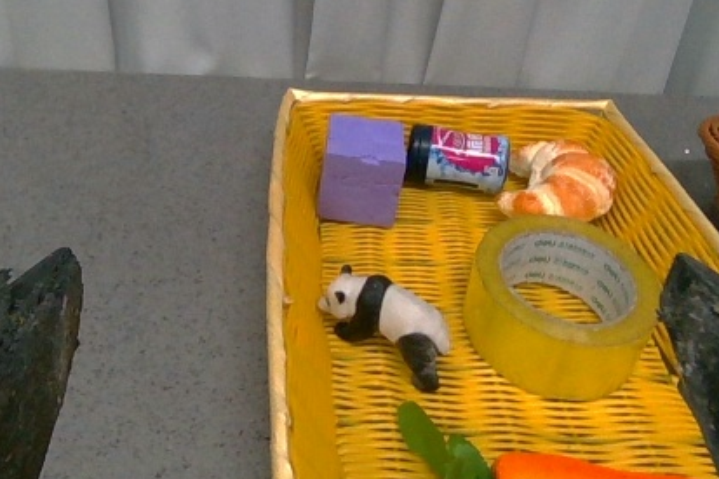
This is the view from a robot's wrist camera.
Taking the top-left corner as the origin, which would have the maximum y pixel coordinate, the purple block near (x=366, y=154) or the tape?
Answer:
the tape
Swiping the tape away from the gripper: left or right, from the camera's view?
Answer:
right
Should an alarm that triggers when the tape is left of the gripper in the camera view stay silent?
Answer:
yes
